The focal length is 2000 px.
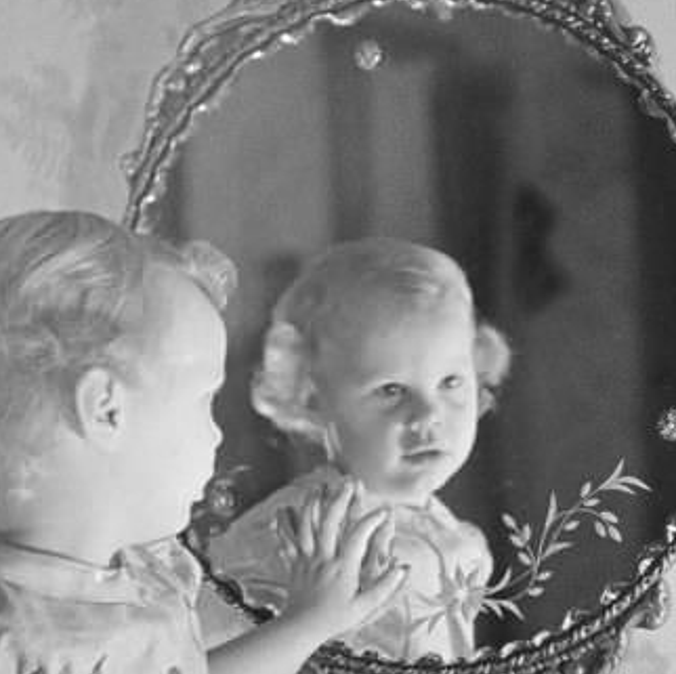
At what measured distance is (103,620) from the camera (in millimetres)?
1234

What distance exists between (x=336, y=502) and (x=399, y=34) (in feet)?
1.10

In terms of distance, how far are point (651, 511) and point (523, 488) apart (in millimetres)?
91

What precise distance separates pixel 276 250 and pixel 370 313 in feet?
0.28

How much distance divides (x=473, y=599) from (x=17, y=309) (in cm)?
39

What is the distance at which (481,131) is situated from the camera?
1408 millimetres

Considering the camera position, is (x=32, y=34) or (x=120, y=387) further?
(x=32, y=34)

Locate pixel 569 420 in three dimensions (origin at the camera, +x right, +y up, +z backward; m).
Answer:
(0.16, -0.06, -1.39)

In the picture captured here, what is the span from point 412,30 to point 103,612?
1.55 ft

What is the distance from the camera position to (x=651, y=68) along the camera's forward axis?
1.38 m

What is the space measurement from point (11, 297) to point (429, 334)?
1.02 ft

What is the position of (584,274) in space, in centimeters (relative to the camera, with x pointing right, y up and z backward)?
(17, 4, -138)

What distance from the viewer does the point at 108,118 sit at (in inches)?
60.2

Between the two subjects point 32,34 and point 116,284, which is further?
point 32,34

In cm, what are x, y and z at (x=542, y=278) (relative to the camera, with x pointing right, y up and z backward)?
(14, 4, -139)

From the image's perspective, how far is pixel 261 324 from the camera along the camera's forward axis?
1444mm

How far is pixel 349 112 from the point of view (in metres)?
1.44

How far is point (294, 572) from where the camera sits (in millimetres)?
1434

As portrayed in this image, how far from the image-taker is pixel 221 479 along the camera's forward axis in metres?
1.45

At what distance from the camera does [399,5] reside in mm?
1427
